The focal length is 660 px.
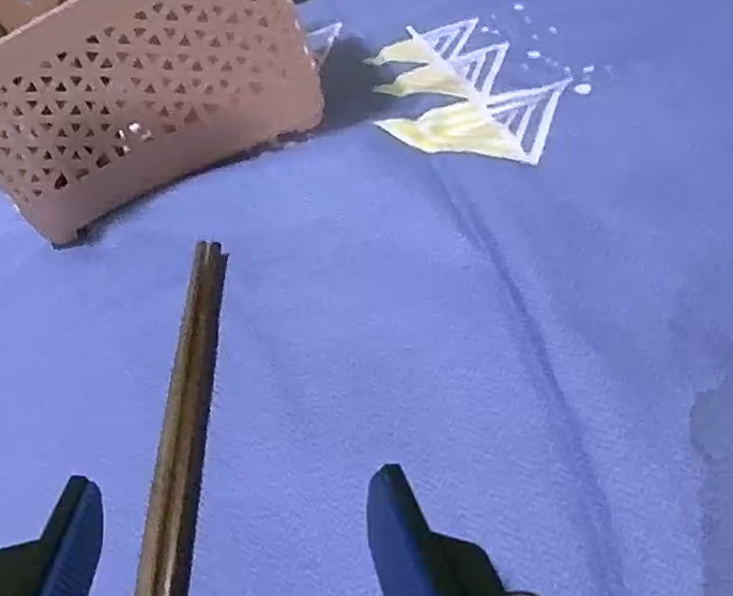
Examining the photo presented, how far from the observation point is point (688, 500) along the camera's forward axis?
146 millimetres

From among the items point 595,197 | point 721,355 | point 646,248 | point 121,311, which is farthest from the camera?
point 121,311

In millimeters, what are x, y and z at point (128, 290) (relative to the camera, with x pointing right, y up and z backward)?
(-96, 3, -254)

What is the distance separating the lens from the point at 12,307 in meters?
0.27

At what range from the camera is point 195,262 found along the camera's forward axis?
243 mm

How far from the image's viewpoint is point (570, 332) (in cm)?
18.8

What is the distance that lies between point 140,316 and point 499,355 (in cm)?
13.6

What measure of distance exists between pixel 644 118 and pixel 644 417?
0.13 metres

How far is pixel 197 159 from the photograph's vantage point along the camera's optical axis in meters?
0.29

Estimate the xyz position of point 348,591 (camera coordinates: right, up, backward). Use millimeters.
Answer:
(-2, -74, -155)

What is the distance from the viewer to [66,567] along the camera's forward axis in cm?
8.7

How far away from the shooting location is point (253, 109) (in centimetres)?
28.3

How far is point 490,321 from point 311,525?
8.0 centimetres

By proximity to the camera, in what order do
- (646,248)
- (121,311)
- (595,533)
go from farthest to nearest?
(121,311) → (646,248) → (595,533)

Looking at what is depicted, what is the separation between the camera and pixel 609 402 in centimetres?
17.0

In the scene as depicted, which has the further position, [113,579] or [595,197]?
[595,197]

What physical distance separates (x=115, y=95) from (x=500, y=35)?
0.19 m

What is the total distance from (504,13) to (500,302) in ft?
0.68

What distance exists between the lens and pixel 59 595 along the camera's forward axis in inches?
3.22

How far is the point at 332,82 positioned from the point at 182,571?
248 millimetres

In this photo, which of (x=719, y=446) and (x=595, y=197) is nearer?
(x=719, y=446)

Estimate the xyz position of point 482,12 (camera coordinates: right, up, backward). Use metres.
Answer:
(0.070, 0.157, -0.339)
